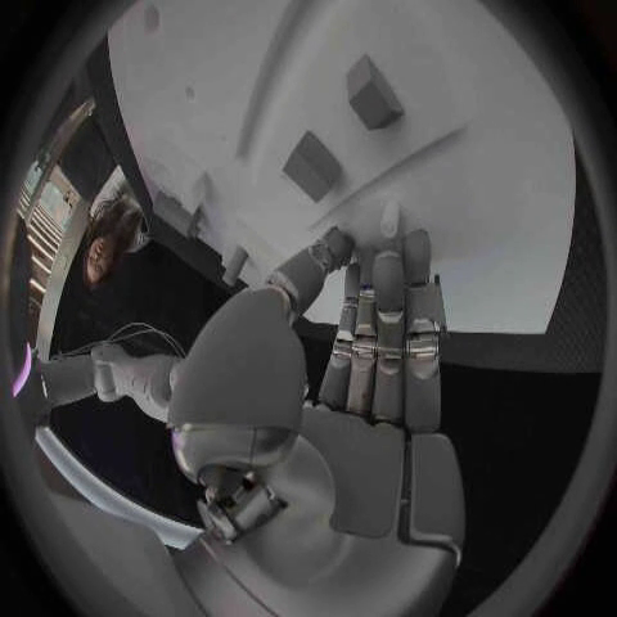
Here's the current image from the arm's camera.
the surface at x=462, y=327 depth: 14.0cm
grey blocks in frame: Y
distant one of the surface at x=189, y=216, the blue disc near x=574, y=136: not in this picture
